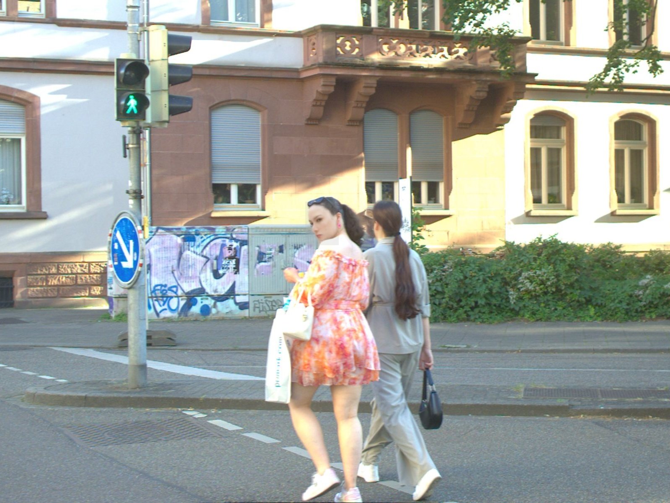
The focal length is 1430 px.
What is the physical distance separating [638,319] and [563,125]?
35.9 ft

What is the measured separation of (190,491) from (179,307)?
16107 millimetres

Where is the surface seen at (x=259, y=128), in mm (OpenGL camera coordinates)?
(-1583, 2556, -30114)

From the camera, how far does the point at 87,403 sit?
12.1m

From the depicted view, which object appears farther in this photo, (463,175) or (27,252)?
(463,175)

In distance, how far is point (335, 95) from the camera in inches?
1181

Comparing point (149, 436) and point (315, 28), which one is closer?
point (149, 436)

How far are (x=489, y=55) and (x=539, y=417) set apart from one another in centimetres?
2059

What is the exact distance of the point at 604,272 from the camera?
28567mm

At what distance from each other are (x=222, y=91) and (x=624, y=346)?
1222cm

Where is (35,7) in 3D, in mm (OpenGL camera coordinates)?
(-7021, 5677, -33513)

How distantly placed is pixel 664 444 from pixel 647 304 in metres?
13.5

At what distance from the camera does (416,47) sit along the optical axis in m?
31.5

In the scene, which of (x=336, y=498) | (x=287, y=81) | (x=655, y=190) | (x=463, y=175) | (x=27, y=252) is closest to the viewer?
(x=336, y=498)

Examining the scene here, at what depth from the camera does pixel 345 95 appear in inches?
1210

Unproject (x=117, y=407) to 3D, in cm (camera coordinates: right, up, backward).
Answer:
(-183, -131, -1205)

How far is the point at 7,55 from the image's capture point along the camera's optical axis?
27.7 meters

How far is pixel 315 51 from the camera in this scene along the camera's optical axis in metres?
30.4

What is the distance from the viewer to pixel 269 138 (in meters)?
30.2

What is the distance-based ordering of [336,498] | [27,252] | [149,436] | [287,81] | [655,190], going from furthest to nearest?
[655,190], [287,81], [27,252], [149,436], [336,498]

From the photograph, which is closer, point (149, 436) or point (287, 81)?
point (149, 436)

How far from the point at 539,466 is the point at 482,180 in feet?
76.2

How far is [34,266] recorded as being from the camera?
27.9 meters
